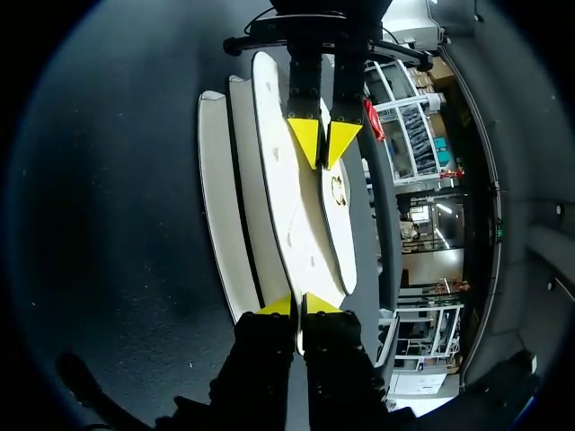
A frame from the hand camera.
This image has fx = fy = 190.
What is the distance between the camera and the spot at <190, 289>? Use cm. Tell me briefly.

About 9.9 cm.

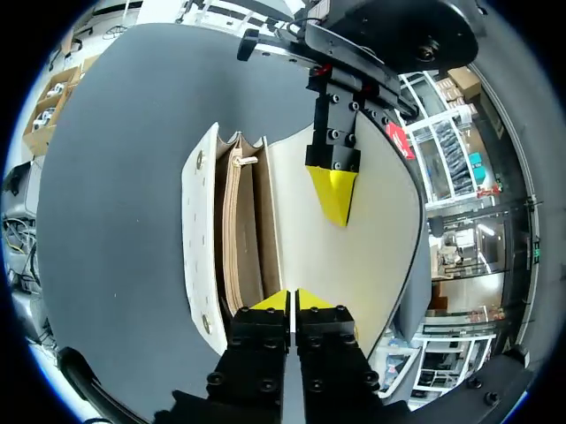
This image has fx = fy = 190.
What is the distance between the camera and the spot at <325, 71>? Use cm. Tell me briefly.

About 8.0 cm.

